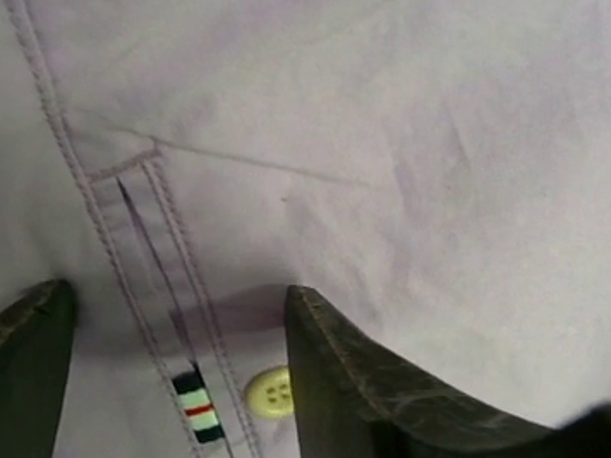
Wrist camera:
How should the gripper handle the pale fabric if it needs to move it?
Pinch a fold gently and lift slowly so that the cloth and its stitching aren't pulled or torn.
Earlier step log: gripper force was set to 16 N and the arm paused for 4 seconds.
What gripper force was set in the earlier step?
The gripper force was set to 16 N.
In three-dimensional space, how far apart are point <232, 16> and point <436, 174>? Use centimetres. A rough figure will do.
It's about 6 cm.
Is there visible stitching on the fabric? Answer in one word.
Yes
Tell me the distance between point <601, 150> and point <395, 6>. Use centimetres. A rough figure will do.
Straight line: 6 cm.
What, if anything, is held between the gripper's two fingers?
Nothing clearly held
Measure how far point <520, 165> and the small button @ <266, 391> are from each other. Use centimetres. A rough figure will do.
I get 8 cm.
